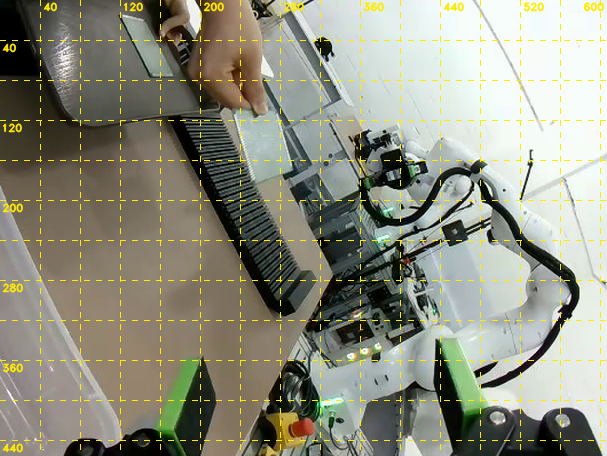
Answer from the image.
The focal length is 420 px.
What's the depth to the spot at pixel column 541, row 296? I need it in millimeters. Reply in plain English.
Seen from the camera, the spot at pixel column 541, row 296 lies at a depth of 799 mm.
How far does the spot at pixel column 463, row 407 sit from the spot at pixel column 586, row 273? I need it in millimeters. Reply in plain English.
The 3D distance between the spot at pixel column 586, row 273 and the spot at pixel column 463, row 407 comes to 5078 mm.
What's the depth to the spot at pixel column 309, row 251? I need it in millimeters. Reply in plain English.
The estimated depth of the spot at pixel column 309, row 251 from the camera is 1099 mm.
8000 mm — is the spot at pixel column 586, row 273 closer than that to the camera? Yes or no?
Yes
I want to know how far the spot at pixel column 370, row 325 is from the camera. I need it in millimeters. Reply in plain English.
The range from the camera to the spot at pixel column 370, row 325 is 2882 mm.
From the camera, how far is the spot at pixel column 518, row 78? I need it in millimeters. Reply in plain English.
The image puts the spot at pixel column 518, row 78 at a depth of 3652 mm.
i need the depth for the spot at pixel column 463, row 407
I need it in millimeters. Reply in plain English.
The distance from the camera to the spot at pixel column 463, row 407 is 96 mm.
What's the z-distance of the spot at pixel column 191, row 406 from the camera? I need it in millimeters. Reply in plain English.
The spot at pixel column 191, row 406 has a depth from the camera of 120 mm.
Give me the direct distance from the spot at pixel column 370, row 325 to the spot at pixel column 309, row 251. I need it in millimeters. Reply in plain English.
The distance of the spot at pixel column 370, row 325 from the spot at pixel column 309, row 251 is about 1949 mm.
